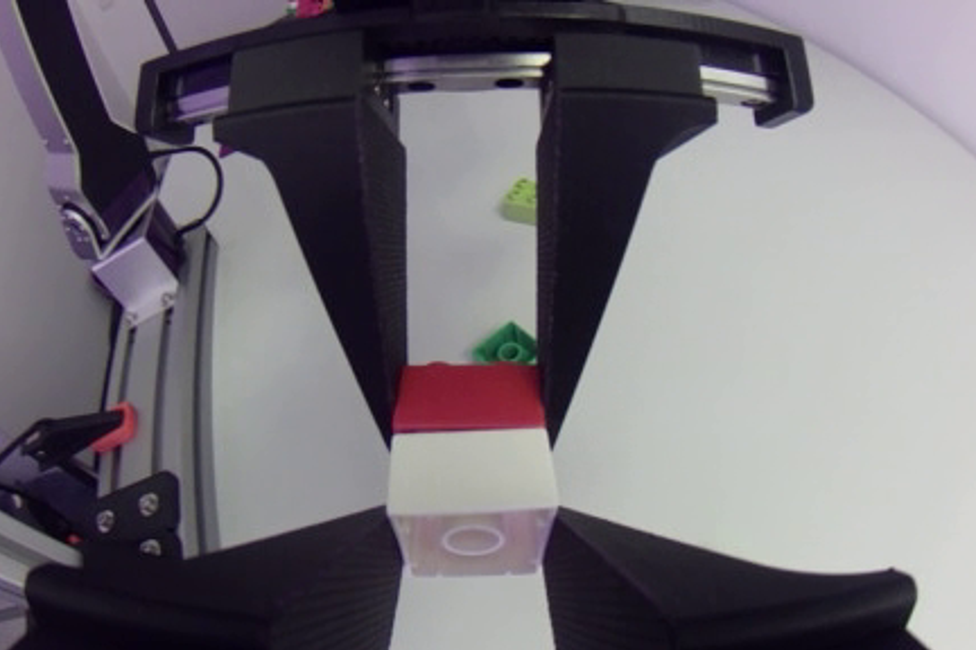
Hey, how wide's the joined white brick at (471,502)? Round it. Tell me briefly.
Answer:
About 0.03 metres across.
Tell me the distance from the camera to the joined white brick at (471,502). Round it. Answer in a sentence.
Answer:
The camera is 0.10 metres from the joined white brick at (471,502).
